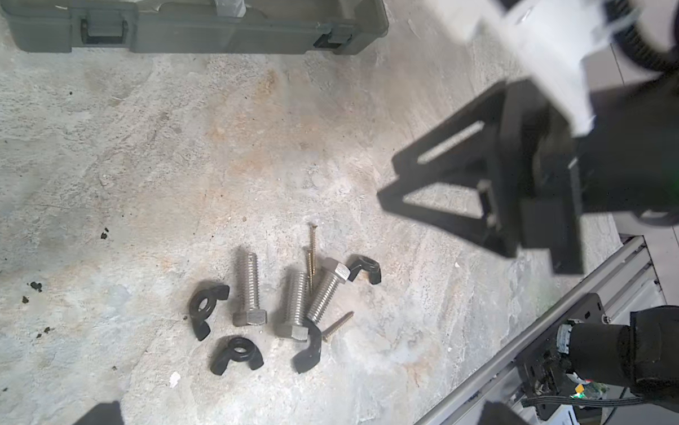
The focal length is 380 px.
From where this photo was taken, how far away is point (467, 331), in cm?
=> 42.4 centimetres
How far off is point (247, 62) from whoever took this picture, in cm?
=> 32.4 centimetres
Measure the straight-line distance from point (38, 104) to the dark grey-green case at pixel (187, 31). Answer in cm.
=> 10.8 centimetres
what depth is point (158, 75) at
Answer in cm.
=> 27.5 centimetres
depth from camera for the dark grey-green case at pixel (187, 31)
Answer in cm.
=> 25.5 centimetres
